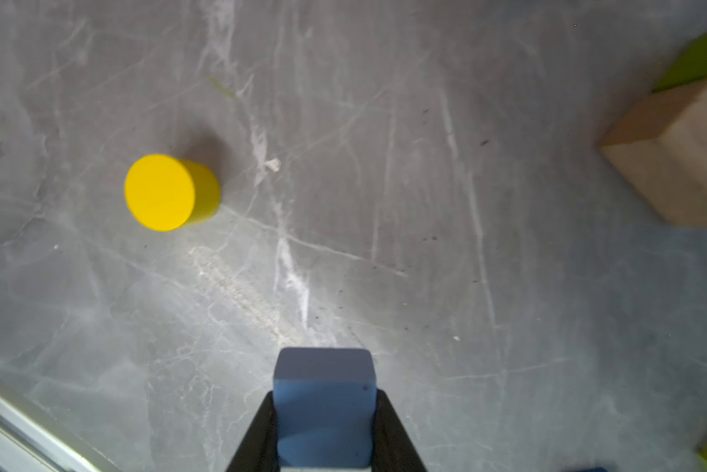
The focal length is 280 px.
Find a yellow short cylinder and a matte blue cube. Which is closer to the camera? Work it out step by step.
Yellow short cylinder: at (172, 189), depth ~ 11.9 cm
Matte blue cube: at (325, 381), depth ~ 7.9 cm
Comparison: 7.9 < 11.9
Closer to the camera: matte blue cube
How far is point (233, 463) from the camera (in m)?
0.065
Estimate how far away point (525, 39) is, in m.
0.137
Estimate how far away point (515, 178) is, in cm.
14.8
